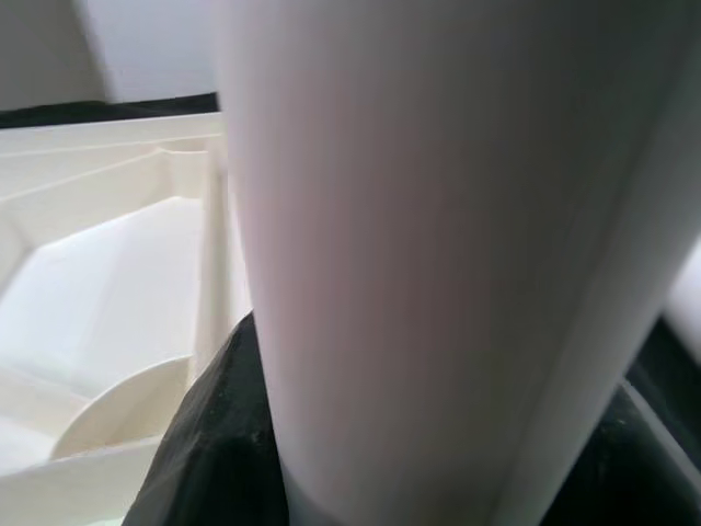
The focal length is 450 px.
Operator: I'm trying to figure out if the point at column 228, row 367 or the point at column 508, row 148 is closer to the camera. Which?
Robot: point at column 508, row 148
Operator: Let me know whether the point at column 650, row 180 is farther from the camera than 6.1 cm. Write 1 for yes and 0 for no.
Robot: 0
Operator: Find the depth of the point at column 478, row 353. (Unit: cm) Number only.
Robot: 5.3
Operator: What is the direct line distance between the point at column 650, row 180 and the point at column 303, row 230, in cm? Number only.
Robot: 3.8
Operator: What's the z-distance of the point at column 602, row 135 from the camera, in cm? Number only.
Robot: 4.3
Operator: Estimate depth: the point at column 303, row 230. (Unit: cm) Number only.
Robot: 5.3
